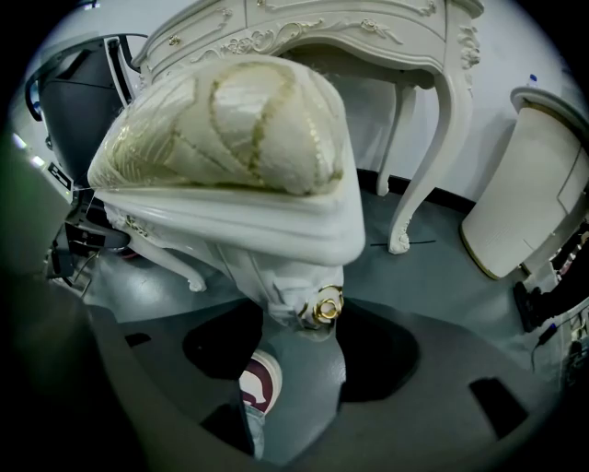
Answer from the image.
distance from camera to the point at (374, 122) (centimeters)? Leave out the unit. 35.1
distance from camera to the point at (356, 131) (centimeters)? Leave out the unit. 39.5
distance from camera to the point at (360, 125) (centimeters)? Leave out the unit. 37.7
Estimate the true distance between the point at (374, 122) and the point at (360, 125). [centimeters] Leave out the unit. 4.8
